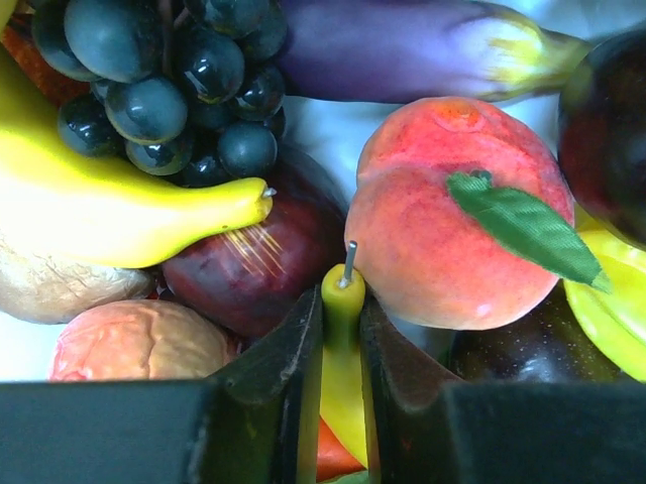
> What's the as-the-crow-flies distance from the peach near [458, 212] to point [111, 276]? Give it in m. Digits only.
0.120
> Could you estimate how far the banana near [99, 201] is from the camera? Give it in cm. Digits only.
12.6
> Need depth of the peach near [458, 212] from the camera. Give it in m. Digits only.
0.109
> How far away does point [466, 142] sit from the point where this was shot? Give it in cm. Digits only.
11.5
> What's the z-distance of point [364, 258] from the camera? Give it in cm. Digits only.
12.5
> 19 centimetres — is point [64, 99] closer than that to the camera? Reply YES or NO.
YES
